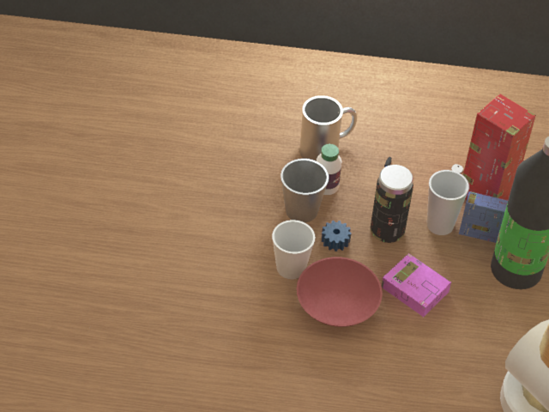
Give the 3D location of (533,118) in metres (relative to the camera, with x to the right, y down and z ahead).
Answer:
(0.430, -0.146, 2.070)

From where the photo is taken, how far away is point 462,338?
202.3 cm

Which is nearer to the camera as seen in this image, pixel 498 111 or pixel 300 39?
pixel 498 111

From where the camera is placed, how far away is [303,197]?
2102 millimetres

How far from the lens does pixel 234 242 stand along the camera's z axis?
2.134 meters

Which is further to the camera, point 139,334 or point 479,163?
point 479,163

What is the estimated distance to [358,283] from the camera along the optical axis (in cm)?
207.4

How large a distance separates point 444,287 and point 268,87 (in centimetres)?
56.9

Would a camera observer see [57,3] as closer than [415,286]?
No

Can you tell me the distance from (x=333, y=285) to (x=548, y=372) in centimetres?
40.7

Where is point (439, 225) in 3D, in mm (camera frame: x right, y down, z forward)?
(283, 33, 2139)

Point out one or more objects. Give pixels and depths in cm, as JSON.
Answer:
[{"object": "gear", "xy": [335, 235], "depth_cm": 212.3}]

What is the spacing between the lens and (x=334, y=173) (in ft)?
7.131

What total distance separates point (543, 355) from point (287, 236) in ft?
1.571

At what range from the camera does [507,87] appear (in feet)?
7.904

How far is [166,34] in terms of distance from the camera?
246.9 centimetres

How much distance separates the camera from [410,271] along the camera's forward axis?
81.61 inches

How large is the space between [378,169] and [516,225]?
0.349m
